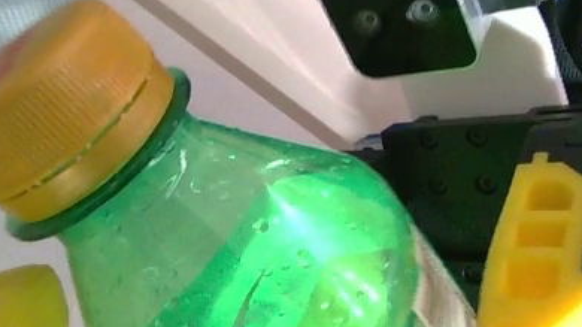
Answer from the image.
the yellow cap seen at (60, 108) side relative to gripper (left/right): left
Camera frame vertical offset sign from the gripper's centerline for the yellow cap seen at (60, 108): up
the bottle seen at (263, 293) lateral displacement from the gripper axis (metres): 0.010 to the left
